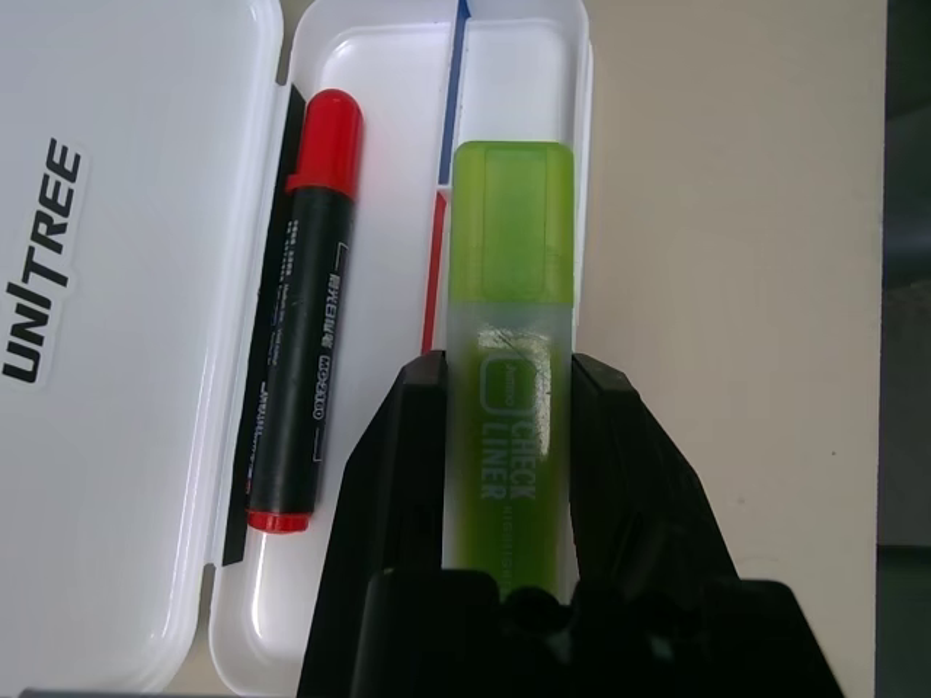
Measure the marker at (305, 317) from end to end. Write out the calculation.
Actual size ≈ 12.4 cm
Edges: (280, 532), (333, 90)
Apparent size = sqrt((333 - 280)^2 + (532 - 90)^2) = 445 px
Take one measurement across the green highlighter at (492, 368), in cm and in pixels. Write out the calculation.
Actual size ≈ 2.2 cm
Edges: (449, 367), (570, 370)
Apparent size = sqrt((570 - 449)^2 + (370 - 367)^2) = 121 px
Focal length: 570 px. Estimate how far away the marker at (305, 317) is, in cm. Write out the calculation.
Distance = focal length * actual size / apparent size = 570 * 12.4 / 445 = 15.9 cm
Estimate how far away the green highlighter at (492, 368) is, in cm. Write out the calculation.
Distance = focal length * actual size / apparent size = 570 * 2.2 / 121 = 10.4 cm
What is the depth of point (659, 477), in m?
0.082
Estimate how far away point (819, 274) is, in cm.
14.5
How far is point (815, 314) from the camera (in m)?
0.143
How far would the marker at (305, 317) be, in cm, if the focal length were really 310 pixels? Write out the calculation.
Distance = focal length * actual size / apparent size = 310 * 12.4 / 445 = 8.6 cm
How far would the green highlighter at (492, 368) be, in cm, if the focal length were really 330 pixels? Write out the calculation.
Distance = focal length * actual size / apparent size = 330 * 2.2 / 121 = 6.0 cm
